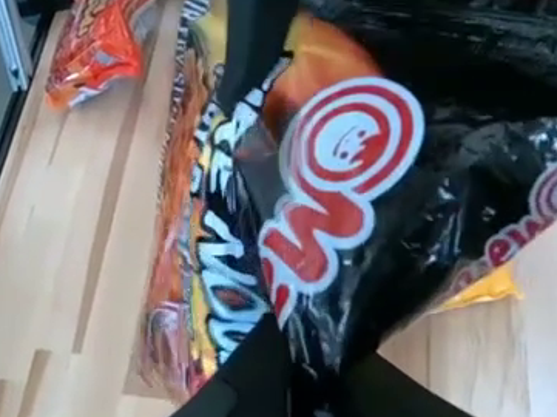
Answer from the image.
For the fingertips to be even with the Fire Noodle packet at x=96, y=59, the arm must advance 36.5 cm.
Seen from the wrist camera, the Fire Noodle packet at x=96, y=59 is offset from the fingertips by 14.0 cm to the left.
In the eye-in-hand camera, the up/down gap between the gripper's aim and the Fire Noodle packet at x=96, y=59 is 5.7 cm up.
